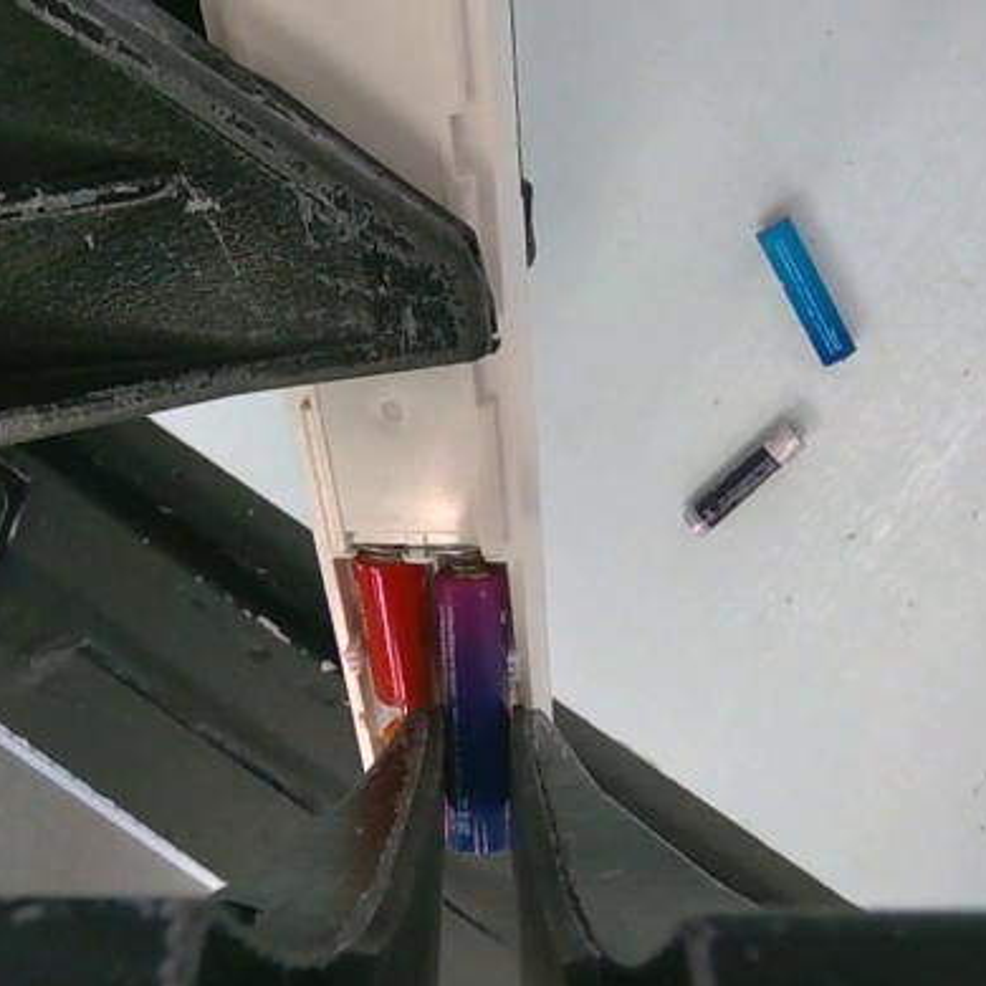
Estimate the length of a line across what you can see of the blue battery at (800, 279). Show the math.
True size ≈ 4.3 cm
Opposite edges: (772, 223), (841, 361)
Size in the image = √((841 − 772)² + (361 − 223)²) = 154 px
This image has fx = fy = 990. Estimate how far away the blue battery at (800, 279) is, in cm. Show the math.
Distance = focal length × true size ÷ size in the image = 990 × 4.3 ÷ 154 = 27.6 cm
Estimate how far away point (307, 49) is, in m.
0.099
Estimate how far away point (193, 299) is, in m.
0.109
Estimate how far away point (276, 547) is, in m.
0.373
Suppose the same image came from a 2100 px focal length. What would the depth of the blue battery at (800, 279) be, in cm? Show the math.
Distance = focal length × true size ÷ size in the image = 2100 × 4.3 ÷ 154 = 58.6 cm
